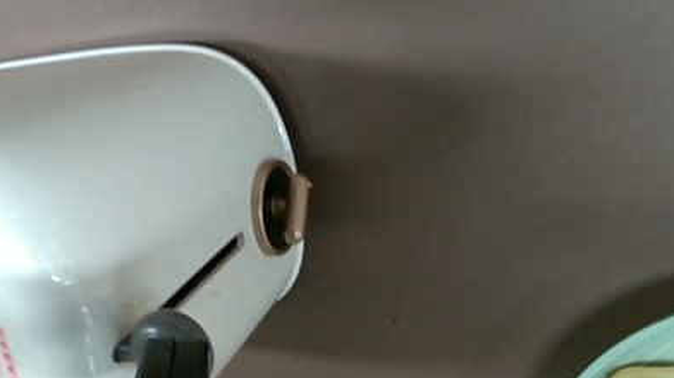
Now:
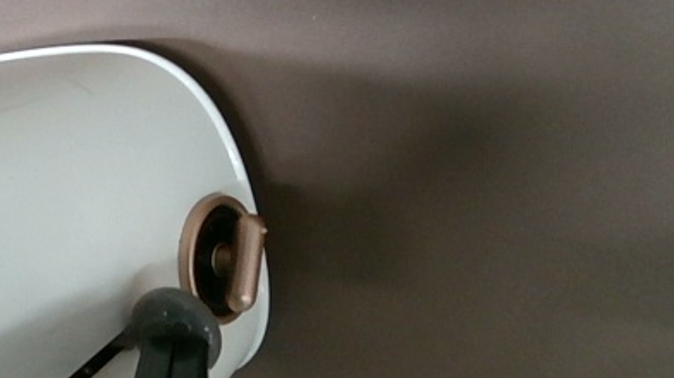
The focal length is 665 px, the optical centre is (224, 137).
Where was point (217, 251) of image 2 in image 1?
[274, 201]
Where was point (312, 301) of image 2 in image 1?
[331, 243]
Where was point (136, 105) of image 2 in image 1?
[207, 87]
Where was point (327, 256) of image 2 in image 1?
[344, 206]
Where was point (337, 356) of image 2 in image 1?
[350, 286]
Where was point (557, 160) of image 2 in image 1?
[517, 125]
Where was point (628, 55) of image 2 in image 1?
[564, 49]
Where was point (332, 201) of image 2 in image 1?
[349, 163]
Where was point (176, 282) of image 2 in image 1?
[244, 216]
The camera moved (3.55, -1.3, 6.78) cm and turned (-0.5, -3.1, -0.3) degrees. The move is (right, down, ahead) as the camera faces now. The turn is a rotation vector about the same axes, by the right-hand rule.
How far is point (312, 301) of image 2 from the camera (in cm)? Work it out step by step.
Match in image 1: (331, 243)
Lens distortion: small
Corrected for the turn = (331, 243) rotated by (0.5, 3.1, 0.3) degrees = (368, 239)
Disparity in y = 239 - 301 = -62 px
Pixels from centre = 239 - 137 = 102 px
Depth = (focal length * move down - pixels from centre * move ahead) / disparity = (665 * (-1.3) - 102 * 6.78) / (-62) = (-864.5 - 691.56) / (-62) = -1556.06 / (-62) = 25.1 cm
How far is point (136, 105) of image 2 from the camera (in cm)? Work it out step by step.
Match in image 1: (207, 87)
Lens distortion: small
Corrected for the turn = (207, 87) rotated by (0.5, 3.1, 0.3) degrees = (243, 81)
Disparity in x = 243 - 136 = 107 px
Pixels from centre = 243 - 224 = 19 px
Depth = (focal length * move right - pixels from centre * move ahead) / disparity = (665 * 3.55 - 19 * 6.78) / 107 = (2360.75 - 128.82) / 107 = 2231.93 / 107 = 20.9 cm
